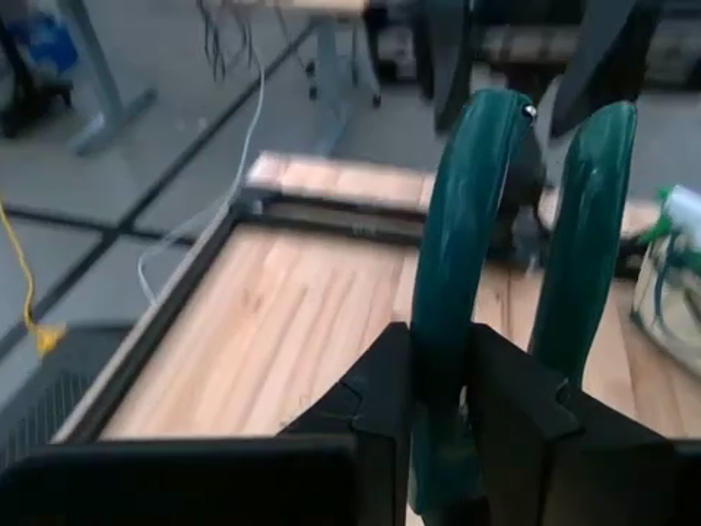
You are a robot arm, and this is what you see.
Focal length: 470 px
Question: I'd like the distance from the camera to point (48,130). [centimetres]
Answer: 261 centimetres

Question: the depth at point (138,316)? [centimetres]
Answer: 169 centimetres

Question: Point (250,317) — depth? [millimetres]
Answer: 579 millimetres

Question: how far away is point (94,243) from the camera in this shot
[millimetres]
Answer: 1977 millimetres

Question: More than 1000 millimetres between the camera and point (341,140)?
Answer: Yep

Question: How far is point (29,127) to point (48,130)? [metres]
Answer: 0.11 metres

